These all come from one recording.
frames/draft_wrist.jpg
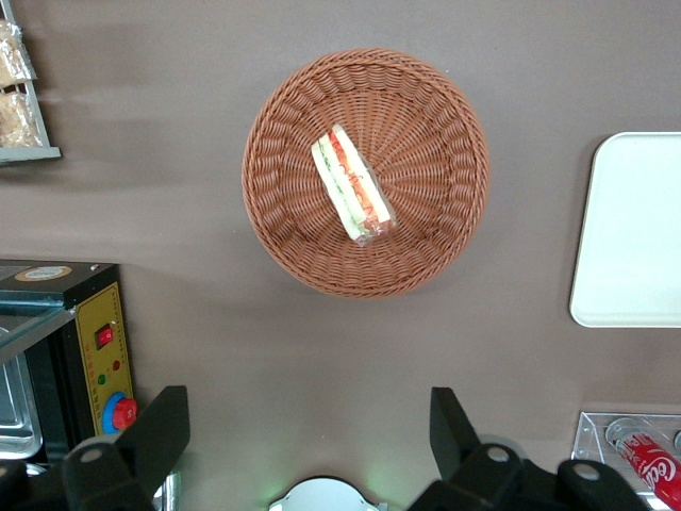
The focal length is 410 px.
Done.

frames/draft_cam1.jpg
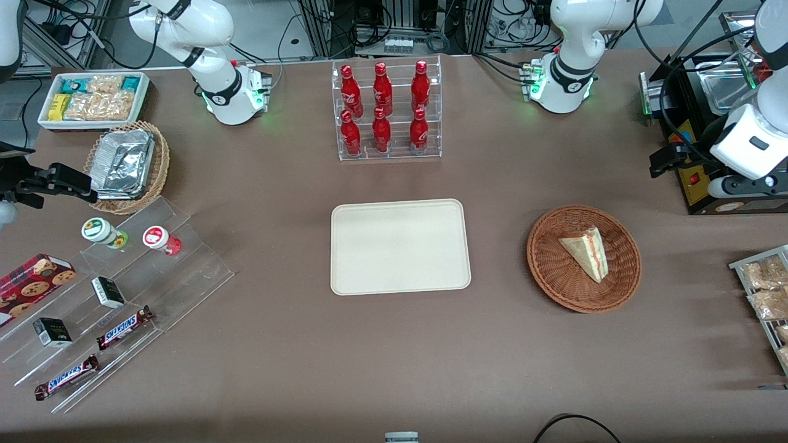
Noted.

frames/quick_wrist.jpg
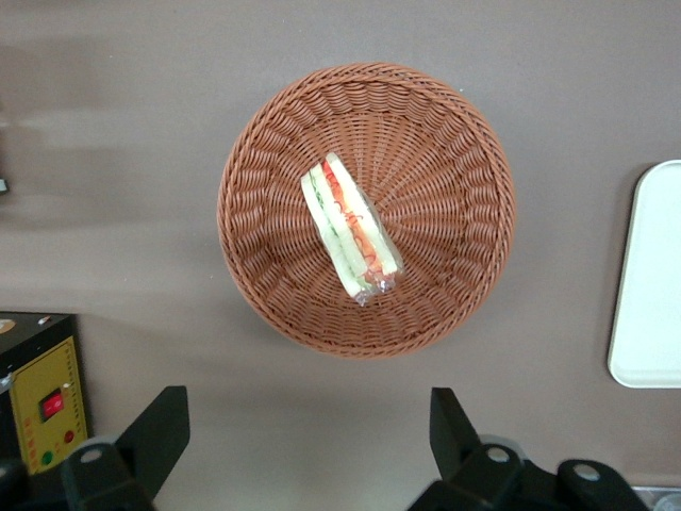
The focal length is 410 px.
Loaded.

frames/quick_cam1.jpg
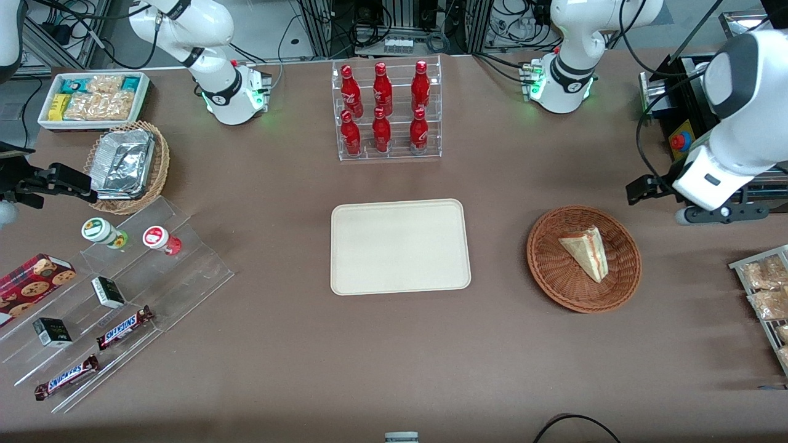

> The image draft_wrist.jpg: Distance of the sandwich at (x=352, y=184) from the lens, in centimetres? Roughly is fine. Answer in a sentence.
Its depth is about 45 centimetres.
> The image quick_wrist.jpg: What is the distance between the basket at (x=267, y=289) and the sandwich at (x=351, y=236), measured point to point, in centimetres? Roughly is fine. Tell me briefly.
Looks like 13 centimetres.
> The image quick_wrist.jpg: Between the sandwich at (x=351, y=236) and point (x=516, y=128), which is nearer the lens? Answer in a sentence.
The sandwich at (x=351, y=236) is the nearer one.
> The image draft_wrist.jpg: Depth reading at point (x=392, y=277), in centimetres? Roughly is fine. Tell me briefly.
Maybe 54 centimetres.
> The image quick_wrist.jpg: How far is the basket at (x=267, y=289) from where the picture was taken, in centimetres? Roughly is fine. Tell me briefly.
Close to 44 centimetres.
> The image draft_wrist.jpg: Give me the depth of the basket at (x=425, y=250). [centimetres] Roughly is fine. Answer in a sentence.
I'd estimate 54 centimetres.
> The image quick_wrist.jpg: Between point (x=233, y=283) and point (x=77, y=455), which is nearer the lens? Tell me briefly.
Point (x=77, y=455), I think.
